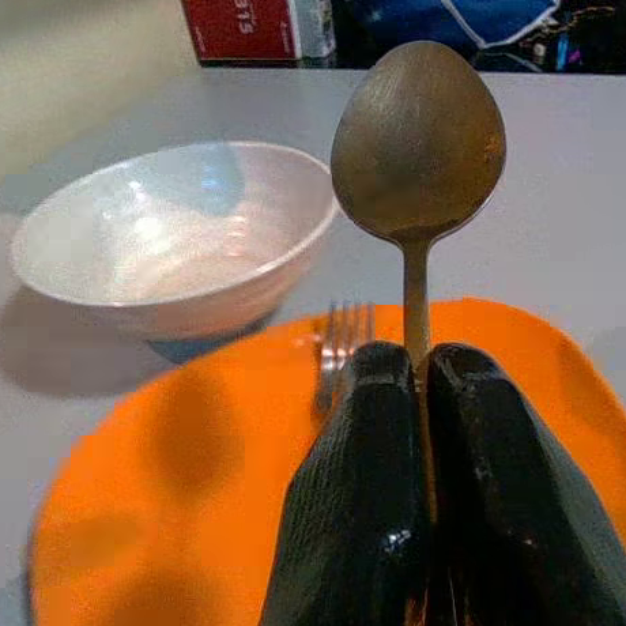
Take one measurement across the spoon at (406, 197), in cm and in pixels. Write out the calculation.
Physical size ~ 3.6 cm
Opposite edges: (332, 168), (465, 221)
Size in the image = sqrt((465 - 332)**2 + (221 - 168)**2) = 143 px
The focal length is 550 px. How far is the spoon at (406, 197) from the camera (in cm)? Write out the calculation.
Depth = focal length * physical size / size in the image = 550 * 3.6 / 143 = 13.8 cm
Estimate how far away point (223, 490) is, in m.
0.209
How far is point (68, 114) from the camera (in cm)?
56.7
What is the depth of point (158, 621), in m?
0.173
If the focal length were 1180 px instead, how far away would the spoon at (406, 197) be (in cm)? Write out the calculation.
Depth = focal length * physical size / size in the image = 1180 * 3.6 / 143 = 29.7 cm
